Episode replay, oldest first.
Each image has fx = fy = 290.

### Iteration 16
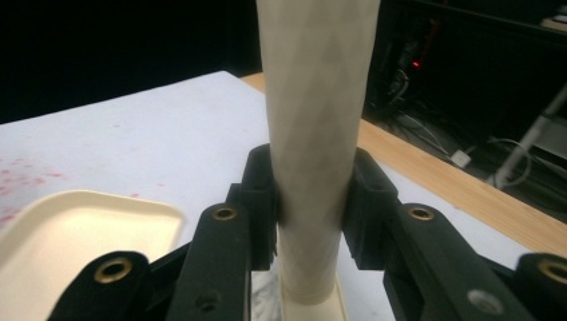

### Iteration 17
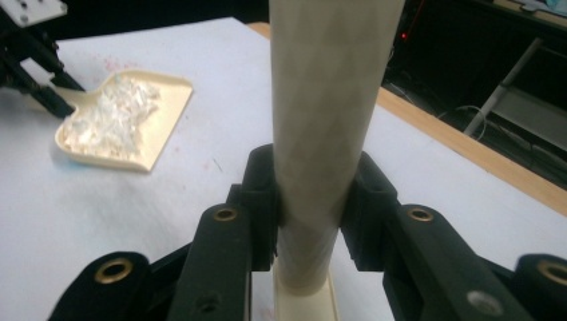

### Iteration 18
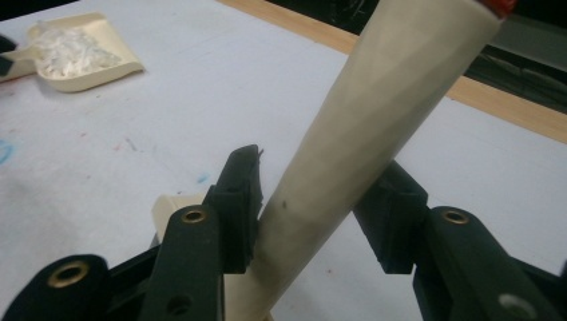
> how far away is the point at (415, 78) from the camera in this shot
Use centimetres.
6.1 centimetres or so.
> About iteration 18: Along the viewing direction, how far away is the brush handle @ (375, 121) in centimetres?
Approximately 6.7 centimetres.
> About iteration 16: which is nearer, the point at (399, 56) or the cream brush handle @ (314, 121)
That's the cream brush handle @ (314, 121).
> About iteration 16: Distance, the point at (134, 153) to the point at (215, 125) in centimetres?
It comes to 10.0 centimetres.
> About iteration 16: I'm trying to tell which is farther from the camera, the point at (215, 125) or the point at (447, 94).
The more distant is the point at (447, 94).
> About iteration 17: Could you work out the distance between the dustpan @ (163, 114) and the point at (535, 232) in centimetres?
About 46.5 centimetres, straight-line.
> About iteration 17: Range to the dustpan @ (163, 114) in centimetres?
37.9 centimetres from the camera.
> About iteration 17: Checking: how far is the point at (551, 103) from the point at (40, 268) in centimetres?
It comes to 177.7 centimetres.
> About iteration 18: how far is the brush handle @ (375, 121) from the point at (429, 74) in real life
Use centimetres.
Close to 1.5 centimetres.
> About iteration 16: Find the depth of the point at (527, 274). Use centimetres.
About 5.7 centimetres.
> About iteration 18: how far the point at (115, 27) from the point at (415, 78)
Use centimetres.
Roughly 50.9 centimetres in a straight line.
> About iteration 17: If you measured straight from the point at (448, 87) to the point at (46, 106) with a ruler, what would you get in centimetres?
Around 187.5 centimetres, point to point.
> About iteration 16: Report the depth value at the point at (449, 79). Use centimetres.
The camera is 158.7 centimetres from the point at (449, 79).
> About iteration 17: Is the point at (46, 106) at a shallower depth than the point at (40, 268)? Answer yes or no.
No
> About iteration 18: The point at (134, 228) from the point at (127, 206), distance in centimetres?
Best guess: 2.2 centimetres.
